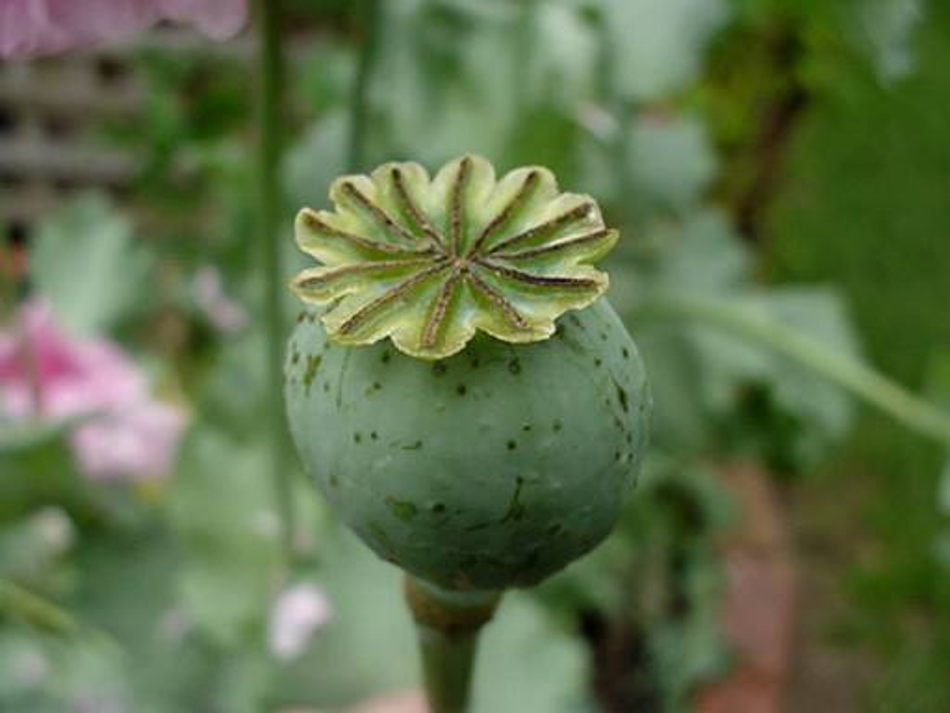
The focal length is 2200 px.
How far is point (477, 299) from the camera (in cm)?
22.0
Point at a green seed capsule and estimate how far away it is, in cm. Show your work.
Position in the image: (464, 372)
Edges: (412, 164), (516, 583)
Apparent size = sqrt((516 - 412)**2 + (583 - 164)**2) = 432 px
Actual size ~ 4.5 cm
Depth = focal length * actual size / apparent size = 2200 * 4.5 / 432 = 22.9 cm
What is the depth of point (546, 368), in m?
0.224
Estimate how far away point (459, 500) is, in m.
0.226
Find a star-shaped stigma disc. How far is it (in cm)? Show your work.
Position in the image: (451, 257)
Edges: (292, 283), (615, 242)
Apparent size = sqrt((615 - 292)**2 + (283 - 242)**2) = 326 px
Actual size ~ 3.3 cm
Depth = focal length * actual size / apparent size = 2200 * 3.3 / 326 = 22.3 cm
